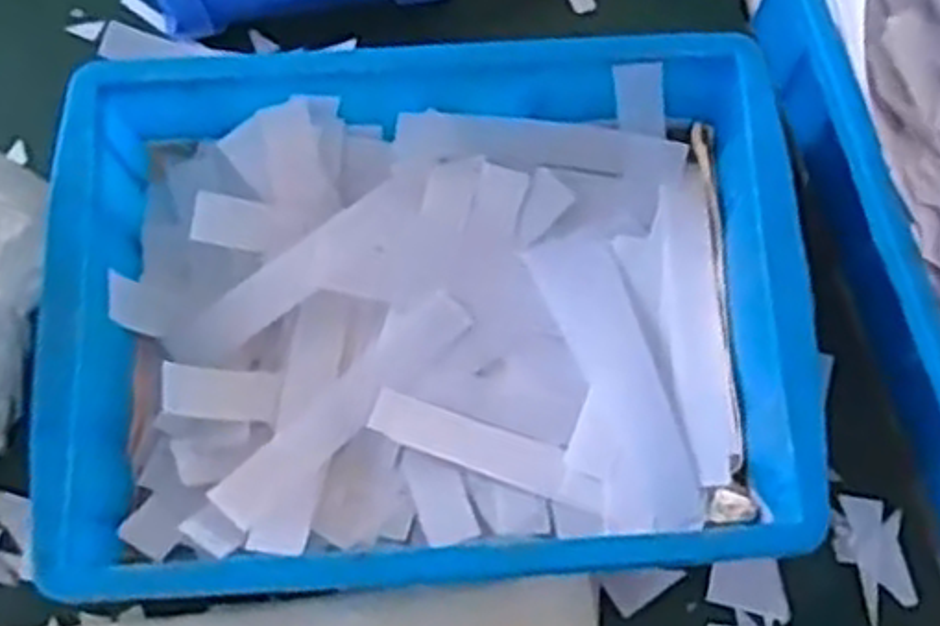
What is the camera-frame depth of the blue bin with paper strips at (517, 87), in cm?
46.6
